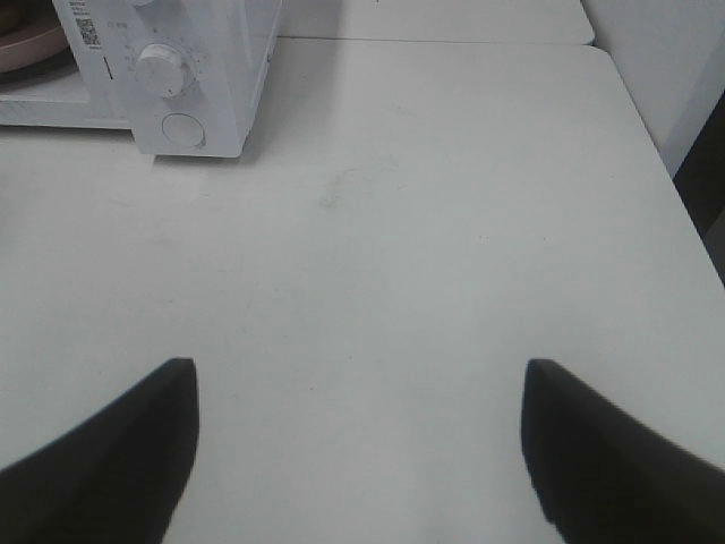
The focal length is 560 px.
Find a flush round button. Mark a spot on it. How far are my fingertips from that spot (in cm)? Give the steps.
Where the fingertips would meet: at (363, 397), depth ≈ 12.0 cm
Flush round button: at (182, 129), depth ≈ 49.7 cm
Ahead = object depth - fingertip depth = 49.7 - 12.0 = 37.7 cm
Right of the fingertips ≈ -15.7 cm
Down from the fingertips ≈ -13.6 cm
Total distance = sqrt(ahead^2 + right^2 + down^2) = sqrt(37.7^2 + (-15.7)^2 + (-13.6)^2) = 43.0 cm
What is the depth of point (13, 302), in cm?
42.9
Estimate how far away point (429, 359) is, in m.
0.400
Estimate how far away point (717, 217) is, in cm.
123.6
